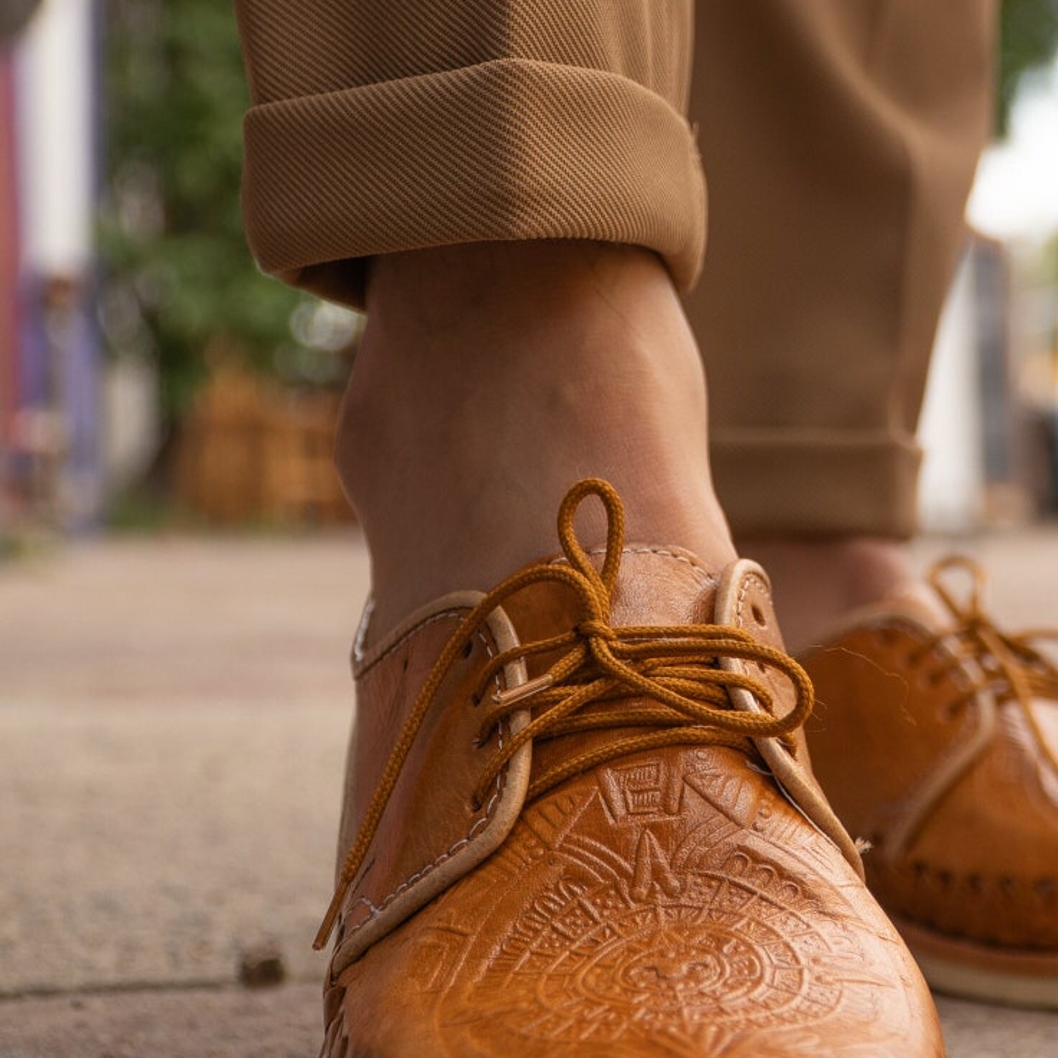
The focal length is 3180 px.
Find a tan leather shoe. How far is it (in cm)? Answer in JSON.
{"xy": [620, 978], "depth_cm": 53.9}
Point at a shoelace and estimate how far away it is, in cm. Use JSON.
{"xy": [595, 680], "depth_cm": 58.8}
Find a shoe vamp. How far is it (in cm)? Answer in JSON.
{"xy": [653, 978], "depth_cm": 53.8}
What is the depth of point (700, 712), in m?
0.586
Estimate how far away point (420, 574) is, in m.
0.625
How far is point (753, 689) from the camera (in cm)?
59.7
